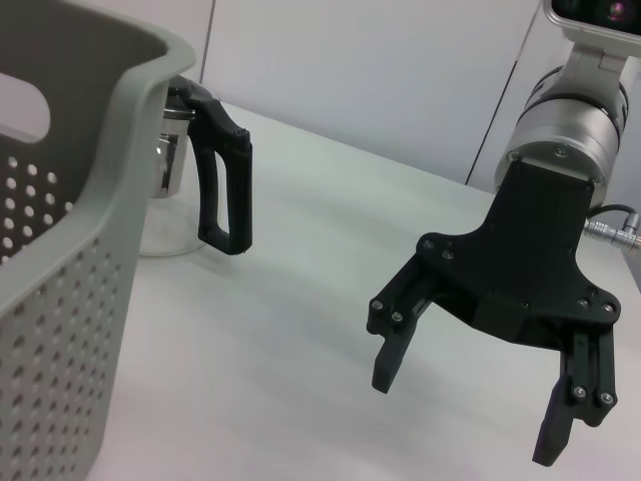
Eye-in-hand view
Point <543, 203> and point <300, 46>: distance, in meters? Format: JSON
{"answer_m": 0.564}
How far from point <459, 151> is point <439, 428>, in meters? Format: JSON
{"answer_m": 0.507}
How far does point <108, 289> sit from point <430, 95>, in meters? Format: JSON
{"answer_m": 0.644}
